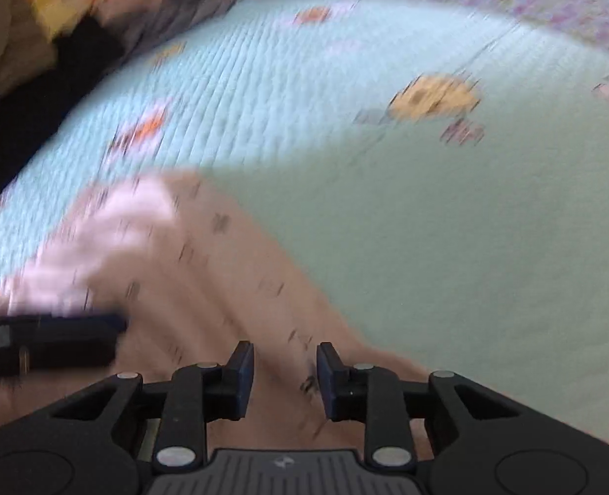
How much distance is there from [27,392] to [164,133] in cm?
28.8

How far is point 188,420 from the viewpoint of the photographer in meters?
0.066

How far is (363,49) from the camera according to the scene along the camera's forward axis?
406 millimetres

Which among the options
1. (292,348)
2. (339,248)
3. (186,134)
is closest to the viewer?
(292,348)

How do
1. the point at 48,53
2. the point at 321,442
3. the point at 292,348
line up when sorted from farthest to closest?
1. the point at 48,53
2. the point at 292,348
3. the point at 321,442

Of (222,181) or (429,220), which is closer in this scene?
(429,220)

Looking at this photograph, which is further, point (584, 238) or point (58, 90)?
point (58, 90)

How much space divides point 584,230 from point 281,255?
196 millimetres

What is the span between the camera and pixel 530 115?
0.873 feet

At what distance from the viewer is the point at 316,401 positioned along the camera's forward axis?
0.140 m

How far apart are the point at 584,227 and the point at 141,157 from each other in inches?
15.22

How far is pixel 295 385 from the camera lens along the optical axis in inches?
5.72

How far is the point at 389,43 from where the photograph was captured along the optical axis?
0.410 m

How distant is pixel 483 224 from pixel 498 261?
0.027 meters

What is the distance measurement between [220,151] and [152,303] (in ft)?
0.520

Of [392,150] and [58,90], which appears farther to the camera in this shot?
[58,90]

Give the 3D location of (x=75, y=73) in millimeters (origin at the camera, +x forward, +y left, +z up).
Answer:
(620, 490, 387)

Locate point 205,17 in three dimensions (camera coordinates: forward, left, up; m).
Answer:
(0.762, 0.238, 0.574)

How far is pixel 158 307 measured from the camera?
7.96 inches

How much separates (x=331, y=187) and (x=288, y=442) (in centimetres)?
16.9

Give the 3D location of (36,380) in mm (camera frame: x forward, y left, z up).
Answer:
(179, 172, -84)

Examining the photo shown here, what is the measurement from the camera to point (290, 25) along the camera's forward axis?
0.534 metres

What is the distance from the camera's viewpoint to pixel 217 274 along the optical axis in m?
0.214
